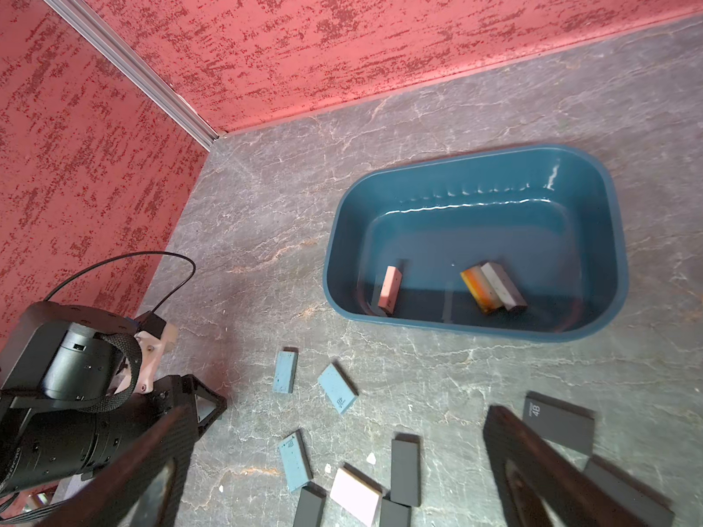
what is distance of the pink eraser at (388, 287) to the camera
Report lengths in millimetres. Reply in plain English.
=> It's about 321 mm away.
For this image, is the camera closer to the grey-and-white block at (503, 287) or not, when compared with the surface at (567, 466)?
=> no
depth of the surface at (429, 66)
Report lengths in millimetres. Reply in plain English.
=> 462 mm from the camera.
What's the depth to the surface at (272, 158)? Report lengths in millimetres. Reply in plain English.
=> It's about 557 mm away.
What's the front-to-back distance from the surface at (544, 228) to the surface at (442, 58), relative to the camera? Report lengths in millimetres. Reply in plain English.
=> That's about 144 mm.
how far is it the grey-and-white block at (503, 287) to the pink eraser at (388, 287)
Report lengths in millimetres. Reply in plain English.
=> I'd say 108 mm.
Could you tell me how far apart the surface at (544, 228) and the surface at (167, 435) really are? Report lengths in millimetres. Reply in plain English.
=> 337 mm
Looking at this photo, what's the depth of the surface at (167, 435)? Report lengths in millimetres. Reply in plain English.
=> 82 mm or so.
